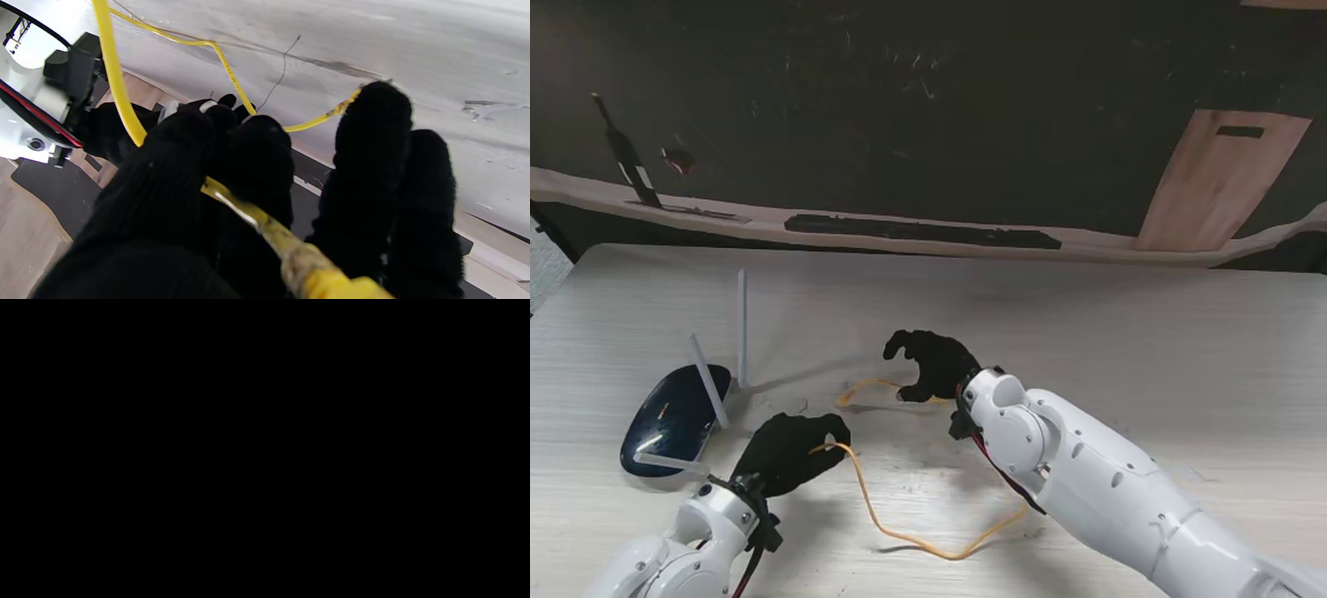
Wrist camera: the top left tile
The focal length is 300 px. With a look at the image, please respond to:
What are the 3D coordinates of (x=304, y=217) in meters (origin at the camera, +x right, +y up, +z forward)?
(0.077, -0.136, 0.627)

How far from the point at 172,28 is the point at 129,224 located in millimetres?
301

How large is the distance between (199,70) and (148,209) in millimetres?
388

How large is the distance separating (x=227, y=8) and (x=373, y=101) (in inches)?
6.53

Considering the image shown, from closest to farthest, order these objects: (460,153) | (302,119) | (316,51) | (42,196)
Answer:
(316,51)
(460,153)
(302,119)
(42,196)

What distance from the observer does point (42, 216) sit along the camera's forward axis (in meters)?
0.87

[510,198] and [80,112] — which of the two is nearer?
[80,112]

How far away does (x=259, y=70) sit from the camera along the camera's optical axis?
31.3 centimetres

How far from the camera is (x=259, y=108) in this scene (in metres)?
0.48

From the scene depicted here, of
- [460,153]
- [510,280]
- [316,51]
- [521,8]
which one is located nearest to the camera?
[521,8]

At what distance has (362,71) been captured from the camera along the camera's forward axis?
8.61 inches

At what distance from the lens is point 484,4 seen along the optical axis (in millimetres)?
123

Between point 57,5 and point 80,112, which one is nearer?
point 80,112

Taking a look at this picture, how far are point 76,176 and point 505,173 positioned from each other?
3.212 feet

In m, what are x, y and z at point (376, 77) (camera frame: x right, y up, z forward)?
(0.079, 0.052, 0.220)

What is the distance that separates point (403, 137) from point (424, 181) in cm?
2.4

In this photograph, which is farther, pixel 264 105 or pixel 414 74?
pixel 264 105

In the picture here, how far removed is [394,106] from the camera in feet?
0.29

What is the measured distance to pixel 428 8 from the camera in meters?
0.14

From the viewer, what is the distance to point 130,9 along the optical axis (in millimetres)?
315

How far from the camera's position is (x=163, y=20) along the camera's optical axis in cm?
29.9

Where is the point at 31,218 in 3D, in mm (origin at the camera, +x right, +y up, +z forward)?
(-736, -218, 878)

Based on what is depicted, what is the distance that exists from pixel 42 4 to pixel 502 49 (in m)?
0.66
